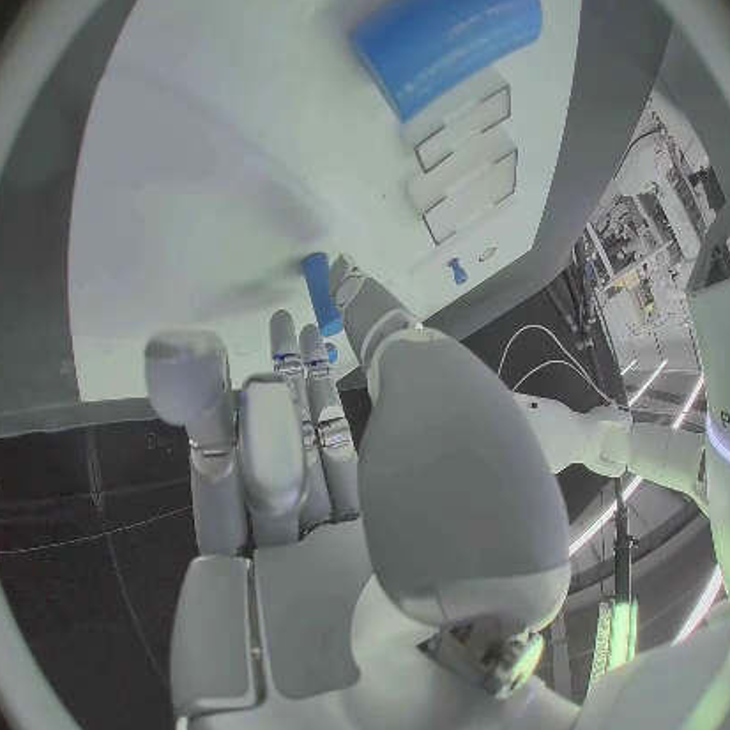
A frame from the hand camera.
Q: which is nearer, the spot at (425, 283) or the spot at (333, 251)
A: spot at (333, 251)
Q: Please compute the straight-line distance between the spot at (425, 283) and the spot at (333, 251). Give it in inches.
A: 5.1
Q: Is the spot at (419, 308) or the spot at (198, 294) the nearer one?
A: spot at (198, 294)
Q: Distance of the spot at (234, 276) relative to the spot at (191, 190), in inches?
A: 2.3
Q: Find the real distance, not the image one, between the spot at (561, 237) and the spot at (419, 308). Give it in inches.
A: 11.1
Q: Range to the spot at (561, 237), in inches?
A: 11.8
